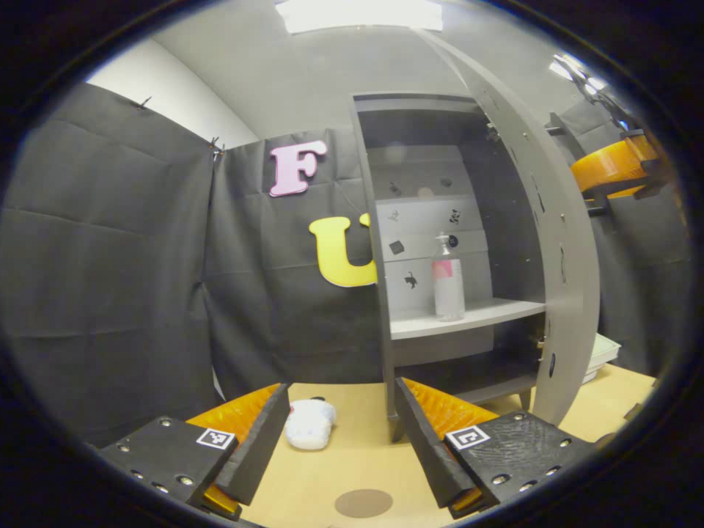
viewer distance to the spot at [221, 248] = 95 cm
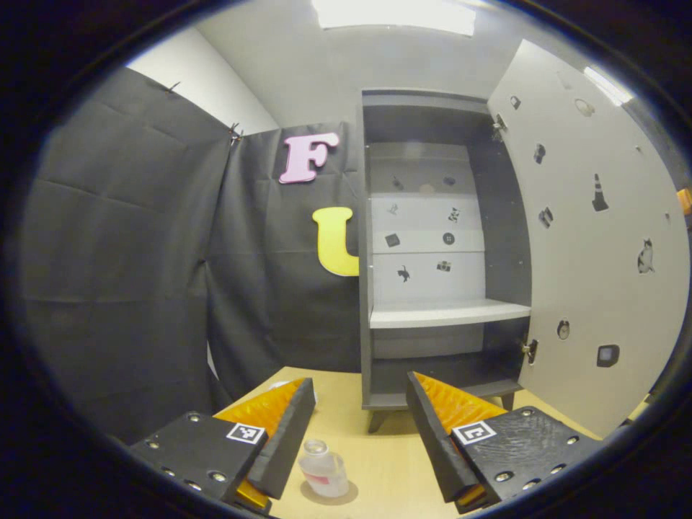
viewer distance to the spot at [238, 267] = 98 cm
